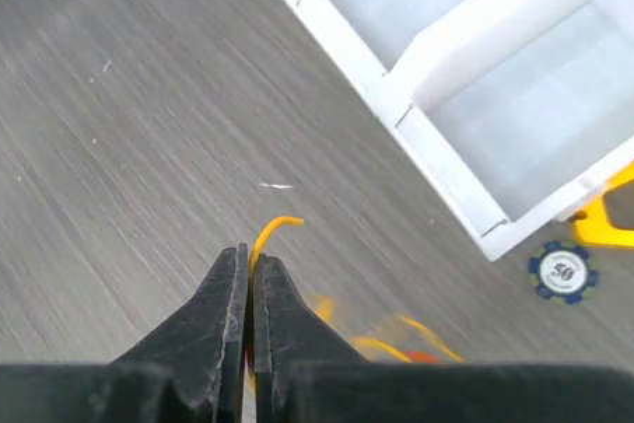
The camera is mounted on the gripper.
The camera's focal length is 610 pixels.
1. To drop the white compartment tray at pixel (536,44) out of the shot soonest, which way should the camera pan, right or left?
left
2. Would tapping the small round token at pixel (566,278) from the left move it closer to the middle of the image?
no
